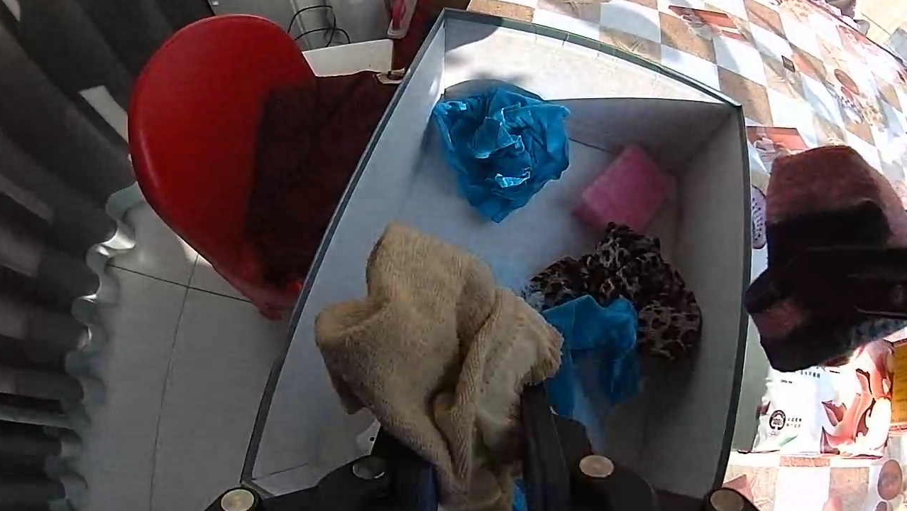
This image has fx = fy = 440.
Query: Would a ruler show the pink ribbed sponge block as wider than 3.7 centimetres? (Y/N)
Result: Y.
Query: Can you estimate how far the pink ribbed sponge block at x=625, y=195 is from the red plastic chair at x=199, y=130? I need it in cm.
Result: approx 47.9 centimetres
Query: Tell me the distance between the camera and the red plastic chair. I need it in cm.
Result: Somewhere near 43.1 centimetres.
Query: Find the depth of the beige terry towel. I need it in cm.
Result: The beige terry towel sits about 9.0 centimetres away.
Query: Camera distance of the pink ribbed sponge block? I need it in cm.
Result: Looks like 28.4 centimetres.
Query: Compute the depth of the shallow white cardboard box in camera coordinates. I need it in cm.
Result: About 21.2 centimetres.
